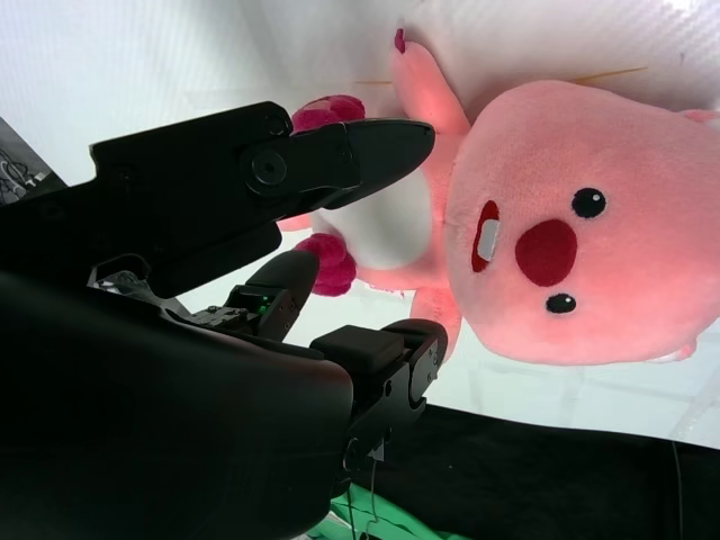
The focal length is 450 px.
> What is the range offset of the doll at <561, 237> behind pixel <127, 163>?
A. 8.9 centimetres
B. 6.1 centimetres
A
> Give me the depth of pixel <581, 379>.
A. 18.0 centimetres
B. 8.3 centimetres
C. 3.8 centimetres
D. 39.2 centimetres
D
> Depth check: which is nearer the camera, pixel <491, 513> or pixel <54, 152>?
A. pixel <54, 152>
B. pixel <491, 513>
A
